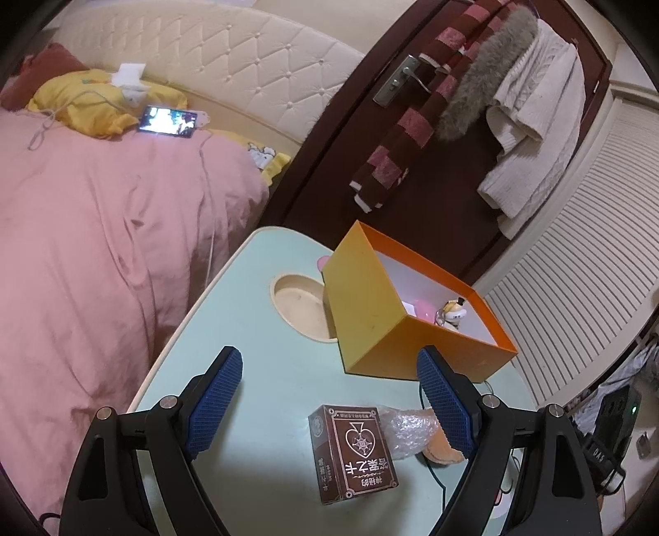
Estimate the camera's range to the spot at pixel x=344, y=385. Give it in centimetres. Approx. 16.4cm
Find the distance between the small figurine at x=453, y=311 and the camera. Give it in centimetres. Approx. 31.0cm
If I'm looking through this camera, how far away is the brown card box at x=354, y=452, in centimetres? Approx. 10.6cm
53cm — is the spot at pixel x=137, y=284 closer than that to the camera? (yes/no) Yes
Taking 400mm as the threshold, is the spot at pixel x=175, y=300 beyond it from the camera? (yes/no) No
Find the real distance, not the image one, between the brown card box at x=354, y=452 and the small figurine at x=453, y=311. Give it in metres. Approx. 0.260m
